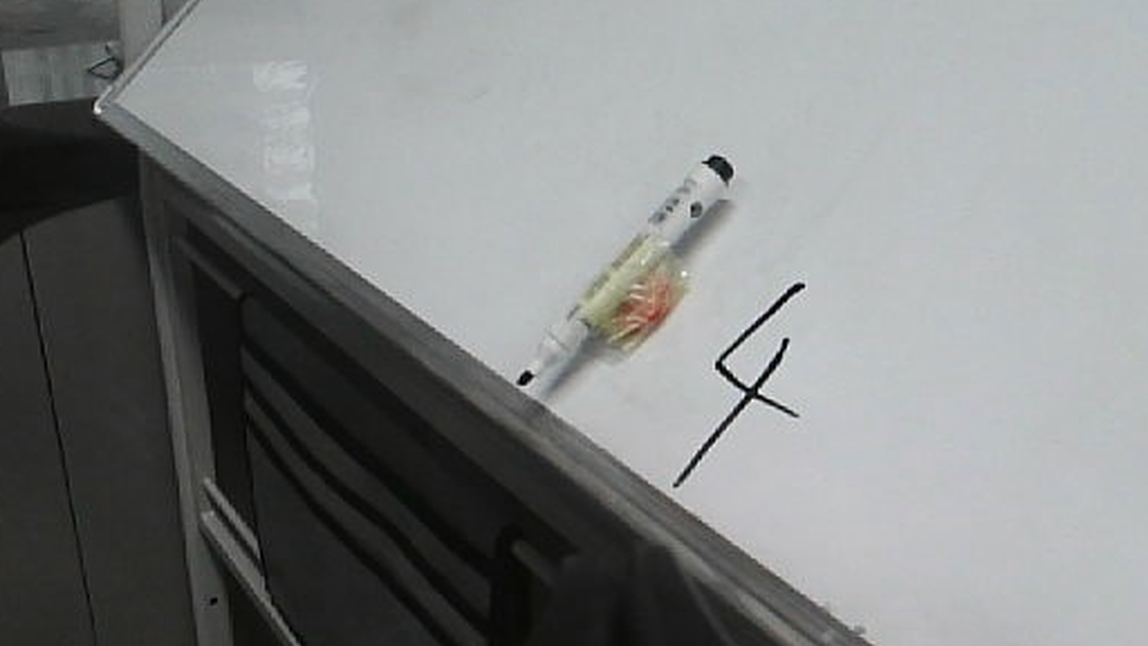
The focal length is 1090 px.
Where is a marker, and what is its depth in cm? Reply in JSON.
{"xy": [680, 214], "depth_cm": 46.5}
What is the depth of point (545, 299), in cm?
51.7
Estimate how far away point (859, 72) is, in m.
0.481
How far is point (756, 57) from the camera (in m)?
0.522
